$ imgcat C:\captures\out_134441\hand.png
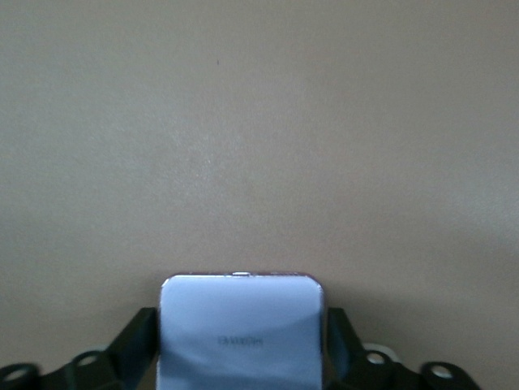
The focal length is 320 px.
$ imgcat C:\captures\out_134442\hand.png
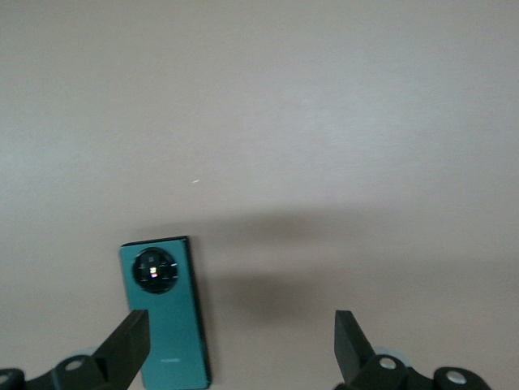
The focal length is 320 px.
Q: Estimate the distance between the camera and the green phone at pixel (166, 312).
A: ~0.311 meters.
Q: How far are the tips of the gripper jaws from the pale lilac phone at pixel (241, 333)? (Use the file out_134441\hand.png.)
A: ~0.043 meters.
